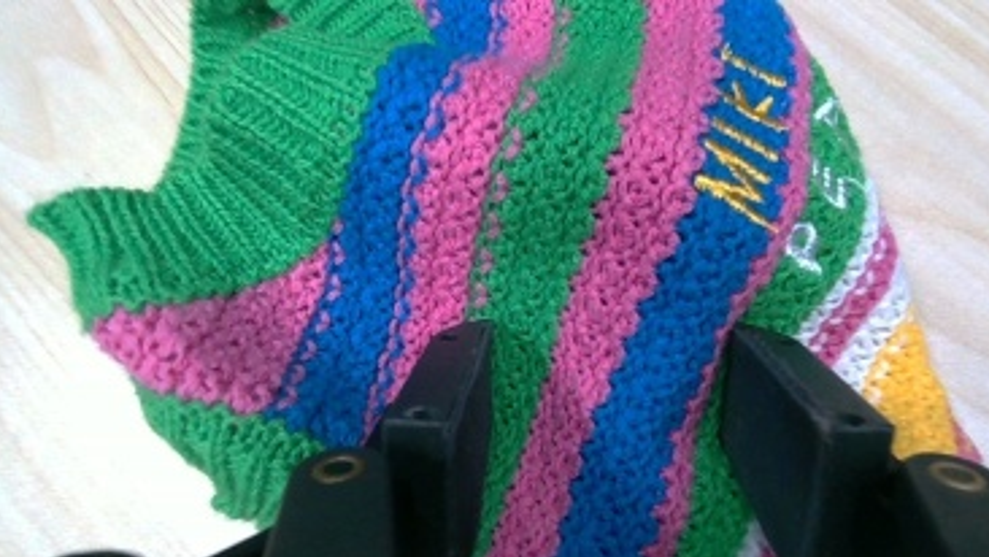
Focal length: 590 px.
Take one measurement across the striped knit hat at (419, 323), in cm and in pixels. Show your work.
Physical span ≈ 12.6 cm
Opposite edges: (85, 323), (914, 323)
Span in the image = 914 - 85 = 829 px
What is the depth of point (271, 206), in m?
0.09
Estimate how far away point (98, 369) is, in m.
0.13
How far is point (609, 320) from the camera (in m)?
0.08
